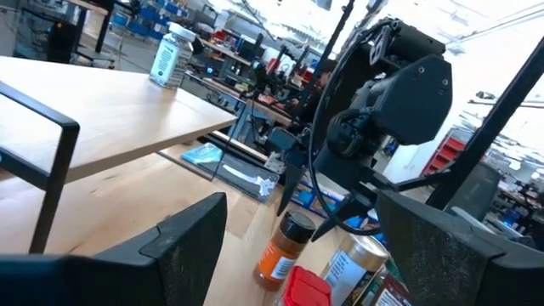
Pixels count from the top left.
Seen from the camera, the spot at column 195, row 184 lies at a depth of 21 inches.
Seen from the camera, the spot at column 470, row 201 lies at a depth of 80 inches.
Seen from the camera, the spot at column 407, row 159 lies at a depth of 162 inches.
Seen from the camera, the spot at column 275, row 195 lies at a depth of 26 inches.
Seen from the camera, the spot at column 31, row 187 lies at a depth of 13 inches.
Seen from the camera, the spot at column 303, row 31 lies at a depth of 162 inches.
